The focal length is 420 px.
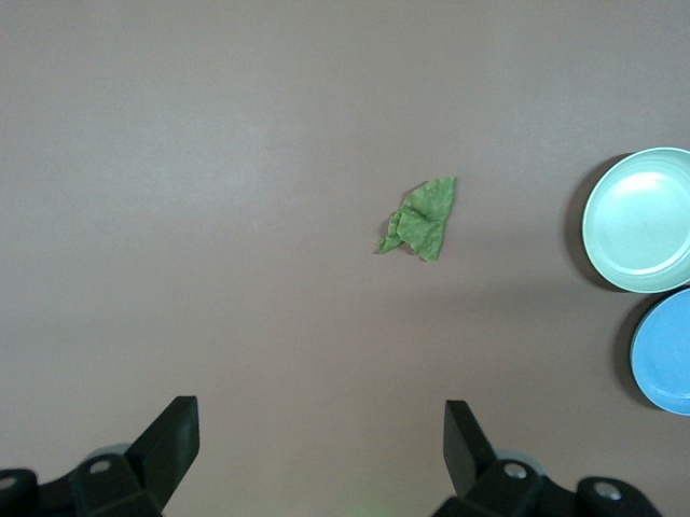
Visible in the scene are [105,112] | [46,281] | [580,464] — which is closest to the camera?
[105,112]

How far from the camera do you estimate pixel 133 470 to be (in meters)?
0.111

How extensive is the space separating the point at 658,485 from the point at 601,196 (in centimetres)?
47.1

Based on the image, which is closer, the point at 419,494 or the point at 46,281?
the point at 46,281

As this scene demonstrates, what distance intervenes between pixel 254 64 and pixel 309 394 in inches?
18.73

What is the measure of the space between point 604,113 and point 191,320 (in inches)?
25.54

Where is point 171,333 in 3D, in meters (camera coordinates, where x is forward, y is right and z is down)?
(0.615, -0.261, 0.104)

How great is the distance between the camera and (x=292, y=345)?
2.027 feet

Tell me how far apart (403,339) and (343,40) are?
1.387 ft

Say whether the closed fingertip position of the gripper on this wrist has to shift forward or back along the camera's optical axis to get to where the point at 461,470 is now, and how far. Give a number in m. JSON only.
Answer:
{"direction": "back", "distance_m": 0.039}

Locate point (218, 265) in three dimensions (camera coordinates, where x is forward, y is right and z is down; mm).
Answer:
(598, -186, 3)

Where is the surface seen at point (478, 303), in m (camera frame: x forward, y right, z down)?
(0.608, 0.189, 0.058)

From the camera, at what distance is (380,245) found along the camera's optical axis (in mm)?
593

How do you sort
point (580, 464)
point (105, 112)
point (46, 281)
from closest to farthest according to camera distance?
1. point (105, 112)
2. point (46, 281)
3. point (580, 464)

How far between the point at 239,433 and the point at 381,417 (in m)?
0.219

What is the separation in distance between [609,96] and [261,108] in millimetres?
472

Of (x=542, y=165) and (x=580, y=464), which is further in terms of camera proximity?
(x=580, y=464)

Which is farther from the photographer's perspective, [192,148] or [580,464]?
[580,464]

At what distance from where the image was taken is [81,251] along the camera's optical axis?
1.952ft

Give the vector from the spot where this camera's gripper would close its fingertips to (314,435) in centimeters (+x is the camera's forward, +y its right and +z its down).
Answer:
(47.8, -4.2, 20.4)

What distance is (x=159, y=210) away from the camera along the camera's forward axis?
0.585 metres

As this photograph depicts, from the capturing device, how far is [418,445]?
64.4 cm

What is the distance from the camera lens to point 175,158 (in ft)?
1.883

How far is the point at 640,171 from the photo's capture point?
569 millimetres

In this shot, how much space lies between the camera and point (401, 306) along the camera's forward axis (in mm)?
609

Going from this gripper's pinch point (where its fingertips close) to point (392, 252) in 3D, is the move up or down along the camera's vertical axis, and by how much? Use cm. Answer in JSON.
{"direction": "up", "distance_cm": 7.7}

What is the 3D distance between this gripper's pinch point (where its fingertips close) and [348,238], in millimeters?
439
